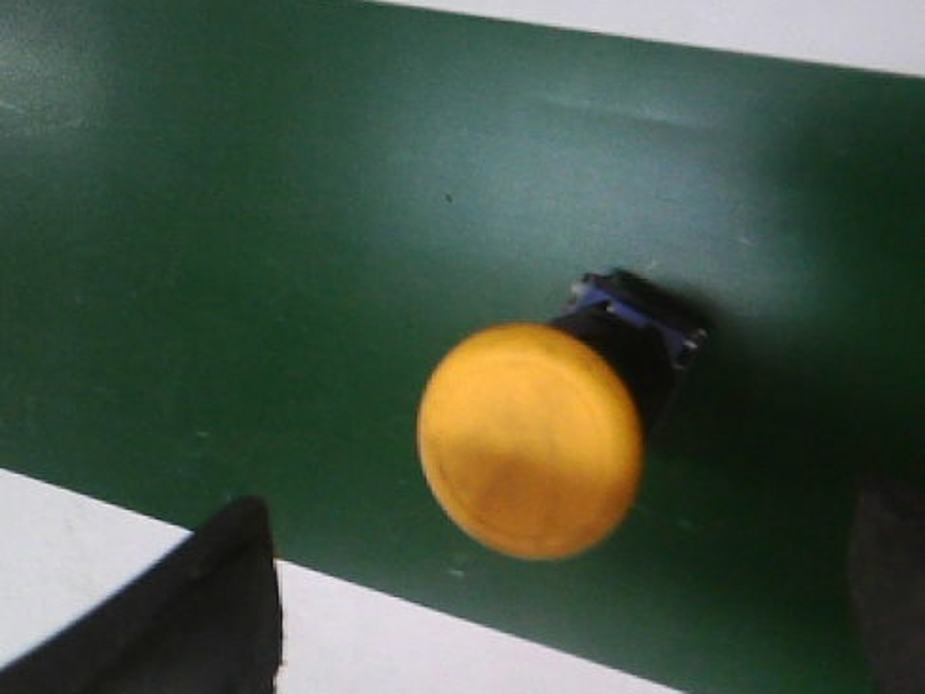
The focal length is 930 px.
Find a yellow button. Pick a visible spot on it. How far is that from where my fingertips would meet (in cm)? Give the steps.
Where the fingertips would meet: at (578, 562), depth ≈ 11.7 cm
Yellow button: at (529, 423), depth ≈ 14.4 cm
Forward = object depth − fingertip depth = 14.4 − 11.7 = 2.7 cm
Right of the fingertips ≈ -0.7 cm
Down from the fingertips ≈ -1.4 cm
Straight-line distance = √(forward² + right² + down²) = √(2.7² + (-0.7)² + (-1.4)²) = 3.1 cm
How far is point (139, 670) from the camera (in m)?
0.079
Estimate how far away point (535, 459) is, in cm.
14.4
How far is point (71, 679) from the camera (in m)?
0.075
